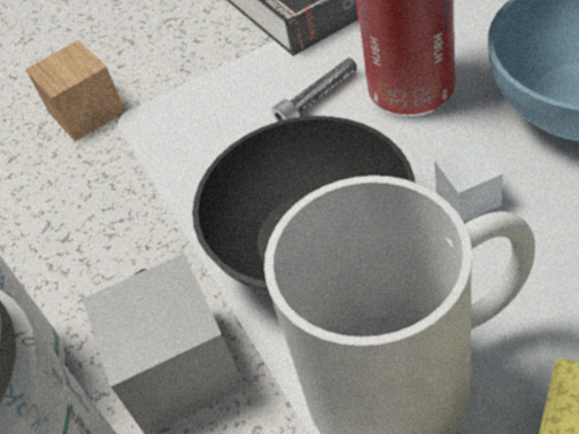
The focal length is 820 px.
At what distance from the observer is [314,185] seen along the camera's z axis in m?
0.447

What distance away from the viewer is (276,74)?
522 millimetres

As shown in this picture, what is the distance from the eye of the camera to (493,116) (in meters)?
0.467

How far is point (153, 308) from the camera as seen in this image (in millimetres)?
363

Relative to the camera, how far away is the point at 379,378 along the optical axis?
0.948 feet

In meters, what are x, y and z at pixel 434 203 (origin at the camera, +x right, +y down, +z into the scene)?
(0.055, -0.005, 0.305)

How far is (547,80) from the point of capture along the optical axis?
47.2cm

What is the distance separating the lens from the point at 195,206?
0.410m

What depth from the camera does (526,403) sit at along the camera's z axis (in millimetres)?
356

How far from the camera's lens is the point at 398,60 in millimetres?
441
